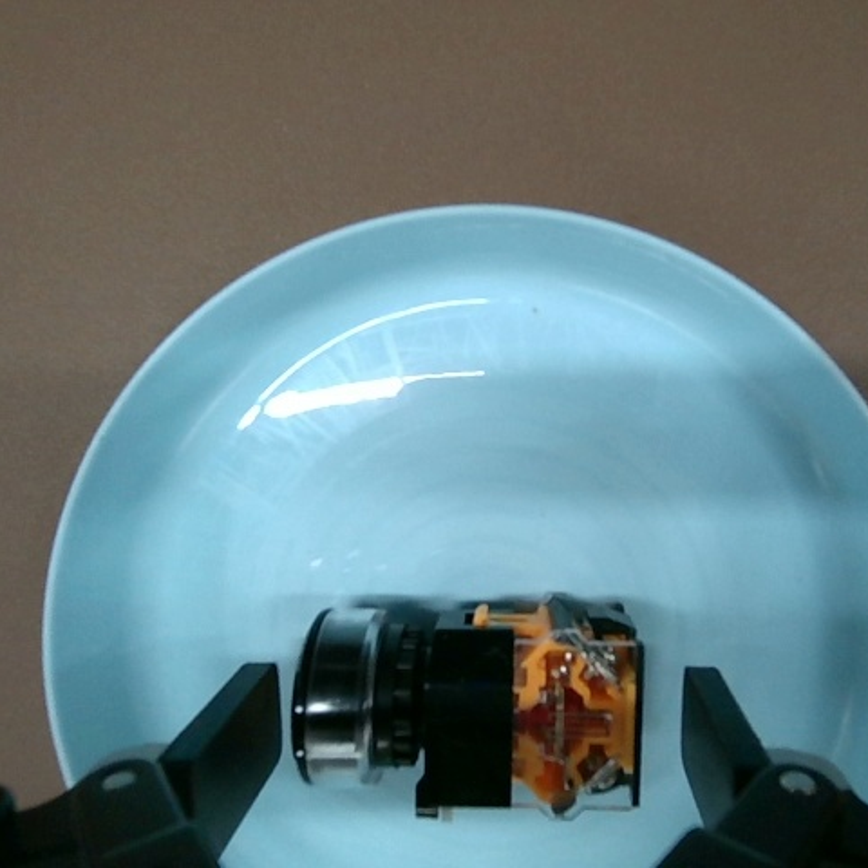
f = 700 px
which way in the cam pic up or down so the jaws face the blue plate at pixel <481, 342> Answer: up
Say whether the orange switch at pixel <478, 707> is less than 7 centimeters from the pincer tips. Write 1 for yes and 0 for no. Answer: 1
